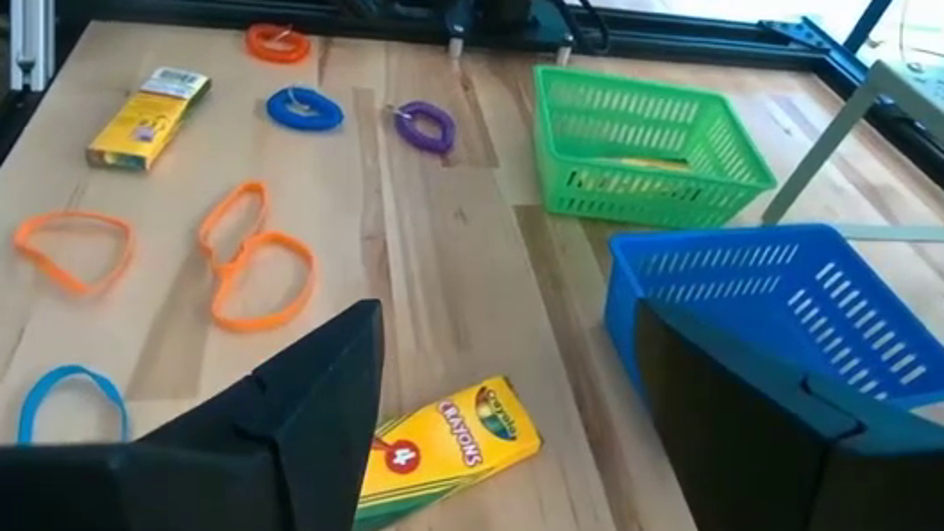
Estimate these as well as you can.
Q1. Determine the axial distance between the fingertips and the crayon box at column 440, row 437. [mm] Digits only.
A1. 110

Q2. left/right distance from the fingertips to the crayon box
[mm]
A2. left 22

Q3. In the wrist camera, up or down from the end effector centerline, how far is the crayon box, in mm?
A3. down 125

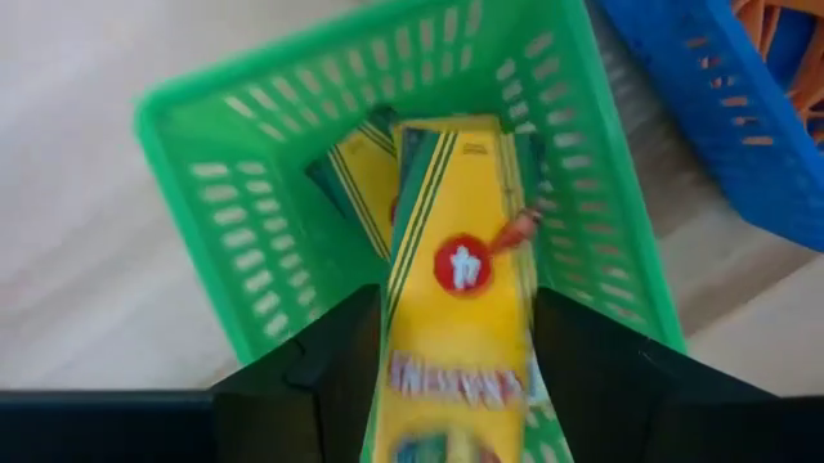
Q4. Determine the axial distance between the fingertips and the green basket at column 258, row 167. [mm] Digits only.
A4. 48

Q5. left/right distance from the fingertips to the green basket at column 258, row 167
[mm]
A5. left 65

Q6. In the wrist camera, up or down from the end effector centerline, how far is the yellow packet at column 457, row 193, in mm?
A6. up 32

